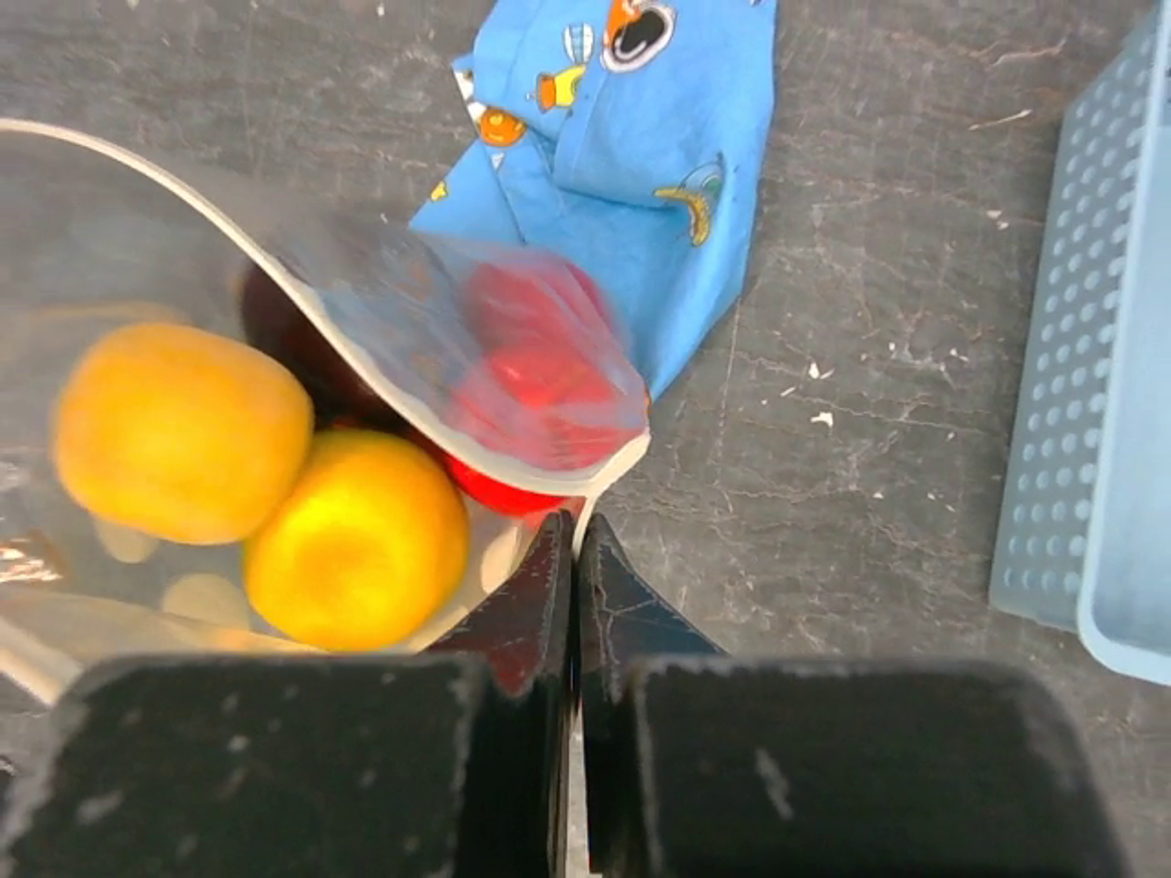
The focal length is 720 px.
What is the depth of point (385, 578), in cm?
22.6
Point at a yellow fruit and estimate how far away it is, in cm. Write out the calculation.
Location: (180, 428)
Edges: (149, 533), (211, 334)
Apparent size = sqrt((211 - 149)**2 + (533 - 334)**2) = 208 px
Real size ~ 5.9 cm
Distance from the camera = focal length * real size / apparent size = 720 * 5.9 / 208 = 20.4 cm
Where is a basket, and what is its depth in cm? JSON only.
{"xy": [1084, 540], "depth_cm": 27.6}
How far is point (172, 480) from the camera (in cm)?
18.8
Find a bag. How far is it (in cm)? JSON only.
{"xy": [107, 255], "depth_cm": 15.0}
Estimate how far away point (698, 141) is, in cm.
32.5
